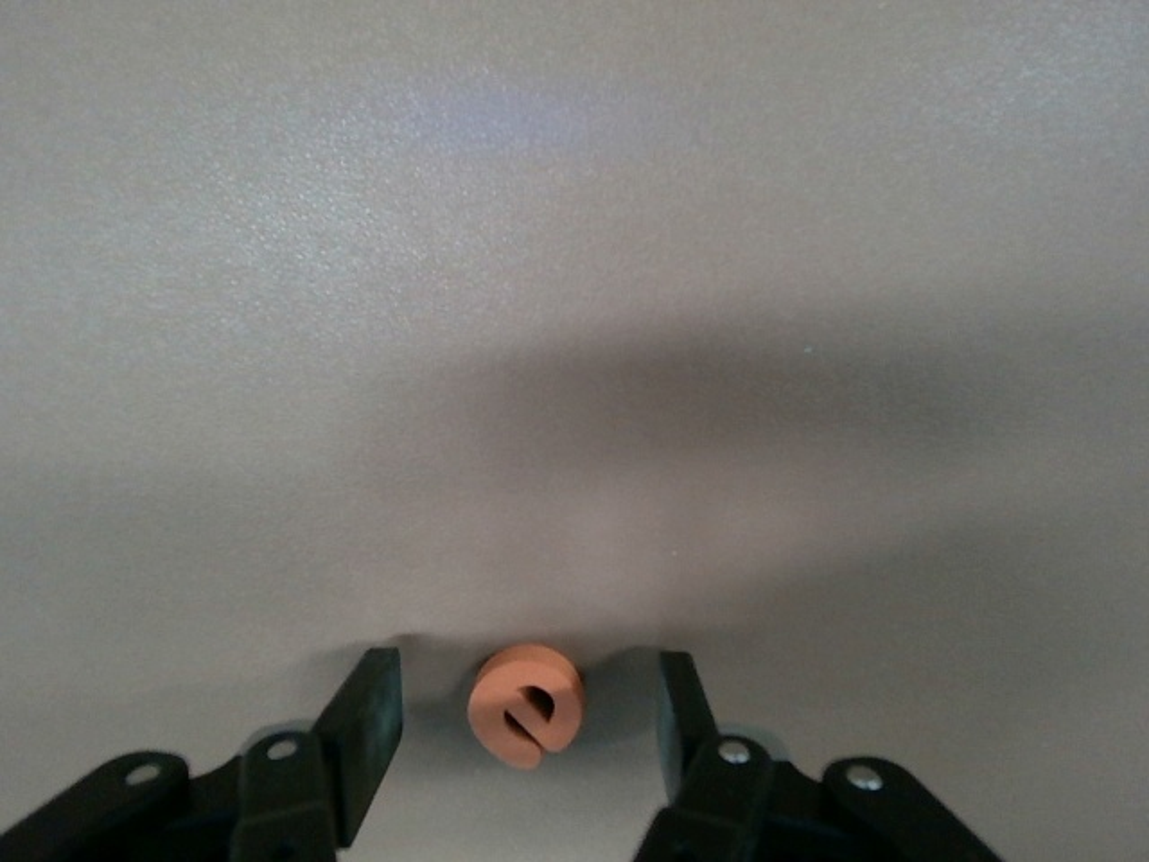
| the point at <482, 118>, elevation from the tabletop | 0.0 centimeters |
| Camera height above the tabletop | 14.8 centimeters |
